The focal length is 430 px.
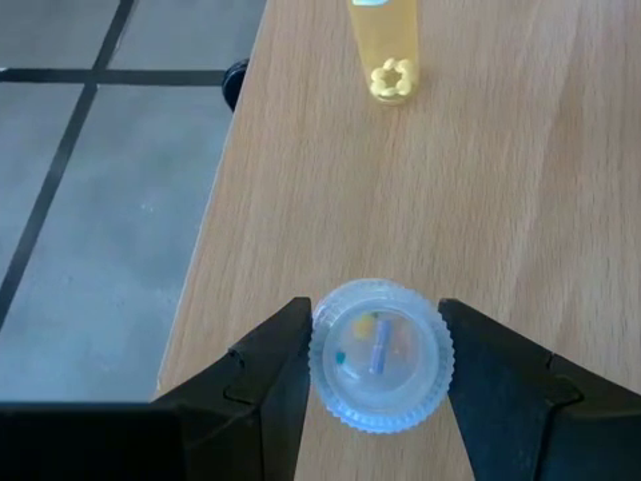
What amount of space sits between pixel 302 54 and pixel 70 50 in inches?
79.57

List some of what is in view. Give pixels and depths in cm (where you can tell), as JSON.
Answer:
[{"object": "yellow bottle", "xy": [387, 47], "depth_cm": 15.3}, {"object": "clear bottle", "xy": [381, 357]}]

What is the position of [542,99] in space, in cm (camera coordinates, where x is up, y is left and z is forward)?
(5.3, -8.4, 15.8)

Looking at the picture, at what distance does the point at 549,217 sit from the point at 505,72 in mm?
63

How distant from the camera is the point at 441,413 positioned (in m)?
0.135

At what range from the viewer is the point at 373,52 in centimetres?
15.5

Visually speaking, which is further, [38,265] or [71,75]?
[71,75]

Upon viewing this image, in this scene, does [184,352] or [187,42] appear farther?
[187,42]

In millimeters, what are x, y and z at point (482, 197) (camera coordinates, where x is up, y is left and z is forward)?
(16, -58, 152)

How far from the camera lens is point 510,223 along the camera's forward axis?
147 millimetres

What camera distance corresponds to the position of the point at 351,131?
0.577 feet

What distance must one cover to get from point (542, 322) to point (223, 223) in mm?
123

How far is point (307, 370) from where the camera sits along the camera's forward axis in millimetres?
92

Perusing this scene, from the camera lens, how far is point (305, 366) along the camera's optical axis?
89 millimetres

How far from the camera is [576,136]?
0.494 feet

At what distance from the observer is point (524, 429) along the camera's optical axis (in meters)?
0.064

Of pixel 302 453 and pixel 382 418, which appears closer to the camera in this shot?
pixel 382 418

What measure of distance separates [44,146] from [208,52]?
0.717 meters
